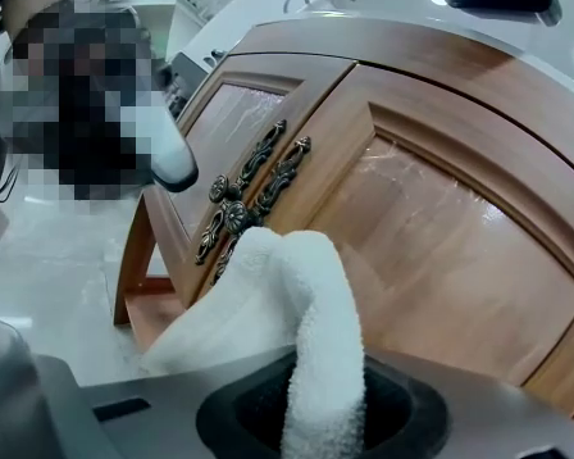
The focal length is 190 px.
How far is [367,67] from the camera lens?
0.12 m

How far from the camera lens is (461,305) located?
0.07m

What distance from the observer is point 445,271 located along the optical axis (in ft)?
0.27

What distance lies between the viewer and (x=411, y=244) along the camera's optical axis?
9.5 cm

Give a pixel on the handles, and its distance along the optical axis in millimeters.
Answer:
(236, 216), 151 millimeters

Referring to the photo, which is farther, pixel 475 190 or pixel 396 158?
pixel 396 158

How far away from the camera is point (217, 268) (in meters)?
0.17

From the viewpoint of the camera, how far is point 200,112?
0.934ft

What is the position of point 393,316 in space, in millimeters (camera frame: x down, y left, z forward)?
(55, -66, 103)

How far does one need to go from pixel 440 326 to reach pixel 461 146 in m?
0.11

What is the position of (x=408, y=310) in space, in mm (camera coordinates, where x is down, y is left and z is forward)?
(46, -68, 90)

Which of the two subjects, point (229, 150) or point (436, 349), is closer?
point (436, 349)

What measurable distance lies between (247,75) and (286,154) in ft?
0.57

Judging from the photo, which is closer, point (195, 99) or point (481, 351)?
point (481, 351)

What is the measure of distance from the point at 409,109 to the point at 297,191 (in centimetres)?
9.6

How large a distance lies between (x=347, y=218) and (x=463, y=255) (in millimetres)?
73

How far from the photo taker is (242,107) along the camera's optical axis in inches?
8.55

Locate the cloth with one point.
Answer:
(299, 303)

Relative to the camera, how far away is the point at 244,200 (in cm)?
16.4
